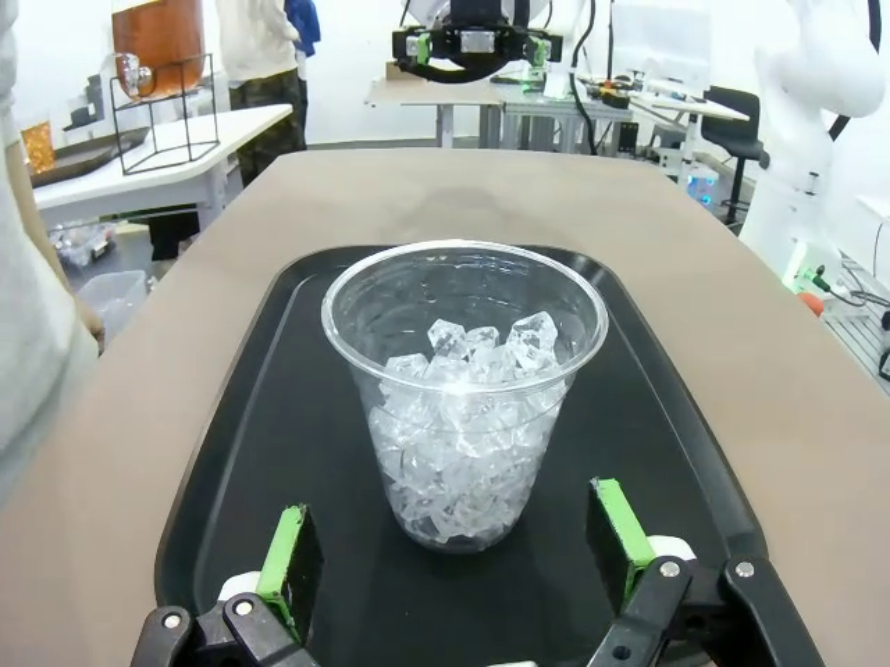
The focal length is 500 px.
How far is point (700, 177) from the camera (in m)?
2.194
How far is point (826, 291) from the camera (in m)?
0.576
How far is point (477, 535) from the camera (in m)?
0.193
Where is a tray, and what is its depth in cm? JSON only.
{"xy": [285, 438], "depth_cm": 25.2}
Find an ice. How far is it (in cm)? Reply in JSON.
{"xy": [447, 336], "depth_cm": 18.9}
